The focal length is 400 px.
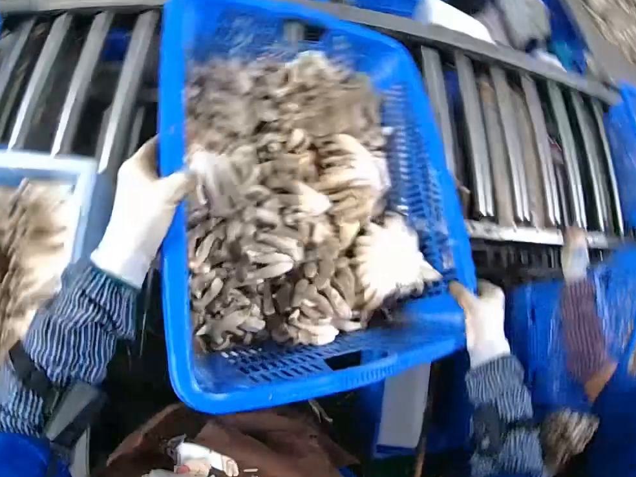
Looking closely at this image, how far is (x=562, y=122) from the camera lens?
40.42 inches

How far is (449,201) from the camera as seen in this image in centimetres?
64.7

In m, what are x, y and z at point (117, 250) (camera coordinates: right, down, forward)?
(-0.189, 0.014, 0.343)

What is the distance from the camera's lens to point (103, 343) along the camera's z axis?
13.01 inches

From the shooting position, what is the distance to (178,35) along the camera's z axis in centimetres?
44.9

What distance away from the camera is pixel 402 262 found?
60.8cm

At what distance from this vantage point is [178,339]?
36.9 centimetres

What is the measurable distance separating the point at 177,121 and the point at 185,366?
0.270m

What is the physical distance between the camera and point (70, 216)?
1.640 feet

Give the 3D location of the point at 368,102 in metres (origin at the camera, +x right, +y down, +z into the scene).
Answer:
(0.096, -0.235, 0.667)

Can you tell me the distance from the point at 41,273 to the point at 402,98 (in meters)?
0.739

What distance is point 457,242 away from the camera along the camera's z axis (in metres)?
0.627

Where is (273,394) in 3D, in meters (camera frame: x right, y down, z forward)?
(-0.043, 0.171, 0.407)

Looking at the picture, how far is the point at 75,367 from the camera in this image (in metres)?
0.306

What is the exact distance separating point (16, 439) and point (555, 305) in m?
1.144
